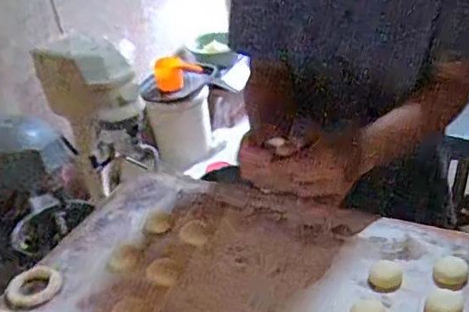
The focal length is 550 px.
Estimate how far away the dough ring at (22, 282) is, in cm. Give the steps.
Endpoints: (6, 301), (61, 274)
True size ≈ 8.1 cm
Size in pixels = √((61 - 6)² + (301 - 274)²) = 61 px
Depth = focal length · true size / size in pixels = 550 · 8.1 / 61 = 73.0 cm
